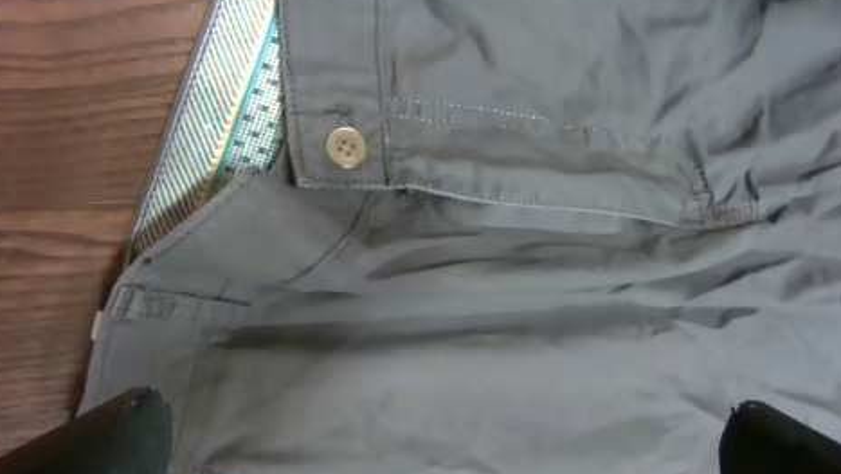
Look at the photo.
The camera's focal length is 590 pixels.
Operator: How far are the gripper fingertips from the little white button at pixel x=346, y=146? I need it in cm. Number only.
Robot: 14.6
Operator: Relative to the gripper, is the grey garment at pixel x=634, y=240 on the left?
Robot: no
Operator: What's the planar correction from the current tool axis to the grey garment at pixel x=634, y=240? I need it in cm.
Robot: right: 8.7 and down: 6.1
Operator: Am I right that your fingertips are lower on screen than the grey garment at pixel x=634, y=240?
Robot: yes
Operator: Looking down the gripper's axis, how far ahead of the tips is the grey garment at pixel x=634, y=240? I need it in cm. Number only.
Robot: 17.4
